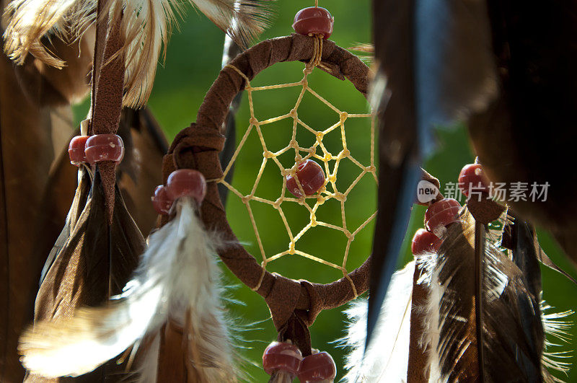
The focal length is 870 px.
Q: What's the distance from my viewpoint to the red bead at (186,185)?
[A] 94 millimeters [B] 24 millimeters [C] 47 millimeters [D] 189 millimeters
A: D
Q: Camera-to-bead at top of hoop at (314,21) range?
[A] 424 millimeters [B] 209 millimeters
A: B
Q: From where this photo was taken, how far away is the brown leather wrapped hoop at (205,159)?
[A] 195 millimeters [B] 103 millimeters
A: A
